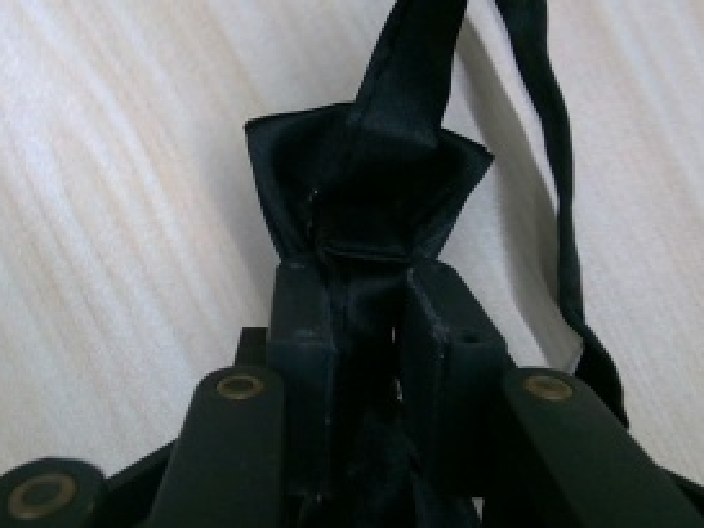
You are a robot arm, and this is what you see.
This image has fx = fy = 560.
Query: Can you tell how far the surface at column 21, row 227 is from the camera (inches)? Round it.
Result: 5 inches
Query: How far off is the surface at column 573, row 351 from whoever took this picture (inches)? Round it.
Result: 5 inches
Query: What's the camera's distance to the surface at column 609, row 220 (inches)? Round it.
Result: 5 inches
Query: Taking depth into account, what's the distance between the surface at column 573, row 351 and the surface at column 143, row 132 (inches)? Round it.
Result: 4 inches
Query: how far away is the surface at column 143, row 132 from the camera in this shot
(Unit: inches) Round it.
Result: 5 inches
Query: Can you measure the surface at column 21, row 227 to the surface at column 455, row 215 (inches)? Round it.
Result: 4 inches
